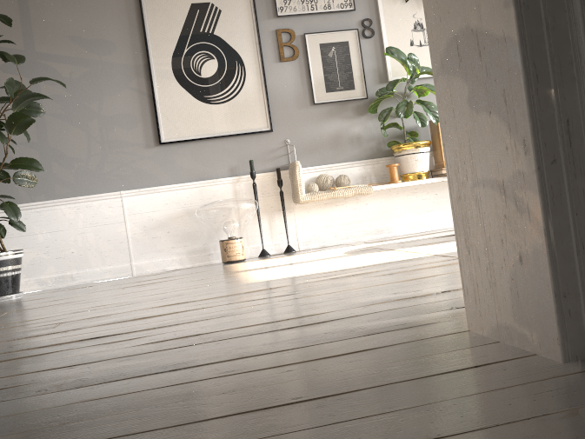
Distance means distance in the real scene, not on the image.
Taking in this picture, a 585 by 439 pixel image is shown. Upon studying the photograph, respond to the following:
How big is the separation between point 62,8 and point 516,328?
480 cm

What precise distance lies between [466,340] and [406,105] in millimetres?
3998

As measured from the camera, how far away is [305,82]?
5.67 m

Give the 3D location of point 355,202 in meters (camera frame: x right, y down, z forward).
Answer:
(0.47, -0.12, 5.72)

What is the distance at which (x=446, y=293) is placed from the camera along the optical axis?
226cm

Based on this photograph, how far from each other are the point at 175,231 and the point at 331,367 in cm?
414

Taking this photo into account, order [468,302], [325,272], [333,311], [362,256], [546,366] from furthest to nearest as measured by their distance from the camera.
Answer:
[362,256] > [325,272] > [333,311] > [468,302] > [546,366]

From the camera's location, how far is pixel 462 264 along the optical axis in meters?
1.62

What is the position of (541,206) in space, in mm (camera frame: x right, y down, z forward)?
(406, -21, 1224)

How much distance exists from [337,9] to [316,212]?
1521mm

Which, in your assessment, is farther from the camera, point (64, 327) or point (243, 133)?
point (243, 133)

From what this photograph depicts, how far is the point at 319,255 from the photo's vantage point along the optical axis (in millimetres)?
4812

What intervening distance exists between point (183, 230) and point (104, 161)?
726mm

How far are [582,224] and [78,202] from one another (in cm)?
462

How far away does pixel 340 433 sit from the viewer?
105cm

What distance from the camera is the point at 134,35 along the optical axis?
216 inches

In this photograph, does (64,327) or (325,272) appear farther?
(325,272)

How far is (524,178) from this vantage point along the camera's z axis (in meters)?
1.27

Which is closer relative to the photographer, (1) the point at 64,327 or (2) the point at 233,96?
(1) the point at 64,327

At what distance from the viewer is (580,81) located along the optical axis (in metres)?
1.22

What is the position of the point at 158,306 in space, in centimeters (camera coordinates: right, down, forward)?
(-53, 34, 309)

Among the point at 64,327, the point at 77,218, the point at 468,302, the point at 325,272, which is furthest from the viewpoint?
the point at 77,218

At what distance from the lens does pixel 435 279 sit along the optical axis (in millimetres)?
2648
